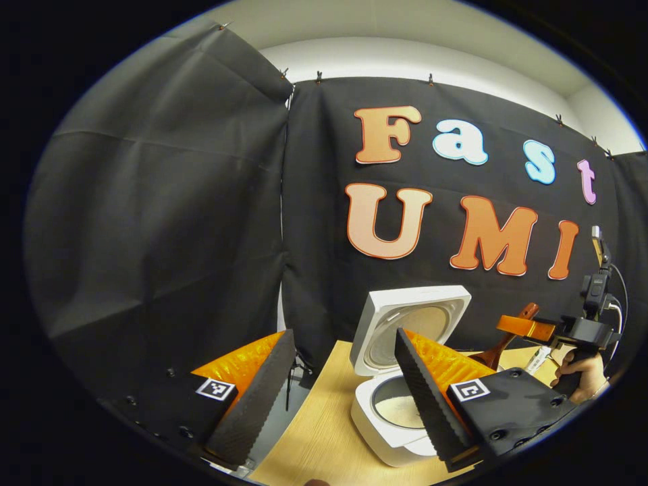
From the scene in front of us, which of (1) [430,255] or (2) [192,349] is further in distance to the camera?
(1) [430,255]

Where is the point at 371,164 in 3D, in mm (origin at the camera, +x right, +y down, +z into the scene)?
(176, -343, 762)

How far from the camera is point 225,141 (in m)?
0.553

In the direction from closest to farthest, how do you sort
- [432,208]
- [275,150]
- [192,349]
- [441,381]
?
[441,381]
[192,349]
[432,208]
[275,150]

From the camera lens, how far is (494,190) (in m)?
0.610

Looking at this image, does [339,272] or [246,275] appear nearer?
[246,275]

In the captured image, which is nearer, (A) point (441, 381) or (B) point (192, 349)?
(A) point (441, 381)

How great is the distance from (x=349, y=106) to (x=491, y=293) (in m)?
1.073

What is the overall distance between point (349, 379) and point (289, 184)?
849mm

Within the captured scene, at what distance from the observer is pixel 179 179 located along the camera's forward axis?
0.429 meters

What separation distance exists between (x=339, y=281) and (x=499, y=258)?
0.666 m

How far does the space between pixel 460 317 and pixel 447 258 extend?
425 mm

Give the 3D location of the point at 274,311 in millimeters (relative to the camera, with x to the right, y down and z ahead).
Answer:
(-225, 342, 898)

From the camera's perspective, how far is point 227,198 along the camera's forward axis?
0.599m

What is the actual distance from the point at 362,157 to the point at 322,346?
0.984m

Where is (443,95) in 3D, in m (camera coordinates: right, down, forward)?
(0.509, -0.758, 0.631)

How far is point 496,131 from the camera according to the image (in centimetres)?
57.0

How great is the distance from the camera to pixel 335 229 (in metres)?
0.857

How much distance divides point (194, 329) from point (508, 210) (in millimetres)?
1165

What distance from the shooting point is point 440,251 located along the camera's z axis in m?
0.696

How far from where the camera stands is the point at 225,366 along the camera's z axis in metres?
0.092

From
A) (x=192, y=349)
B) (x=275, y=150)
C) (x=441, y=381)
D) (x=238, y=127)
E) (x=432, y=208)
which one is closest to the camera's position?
(x=441, y=381)

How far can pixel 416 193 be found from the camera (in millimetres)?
705
